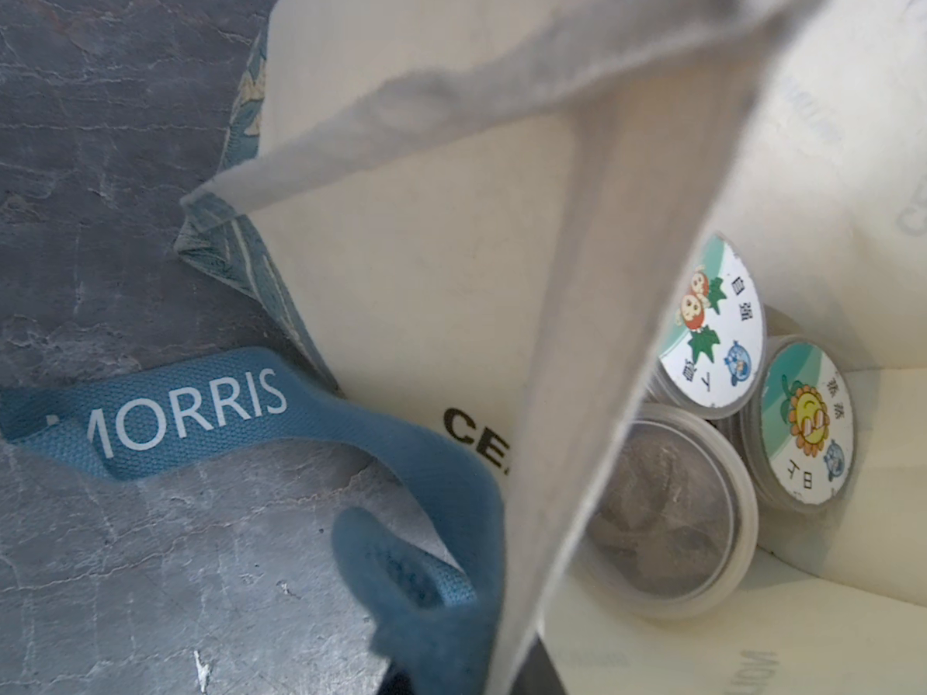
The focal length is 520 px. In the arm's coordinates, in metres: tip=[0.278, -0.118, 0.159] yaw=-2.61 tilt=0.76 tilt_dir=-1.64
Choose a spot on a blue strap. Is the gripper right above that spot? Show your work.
Blue strap: pixel (125, 427)
Spot straight below the gripper: (300, 505)
Error right in the image ≈ -0.067 m
Error up in the image ≈ 0.032 m
Image right, in the arm's axes = (cos(yaw), sin(yaw)) = (cos(-2.61), sin(-2.61)) = (-0.862, -0.507)
Image up, in the arm's axes = (-sin(yaw), cos(yaw)) = (0.507, -0.862)
Move = error right · image right + error up · image up = -0.067 · (-0.862, -0.507) + 0.032 · (0.507, -0.862) = (0.074, 0.006) m
Goal = tip + move = (0.278, -0.118) + (0.074, 0.006) = (0.352, -0.112) m
Length of the move = √(0.074² + 0.006²) = 0.074 m
Lined up (within 0.02 m)? 0.074 ≥ 0.02, so no
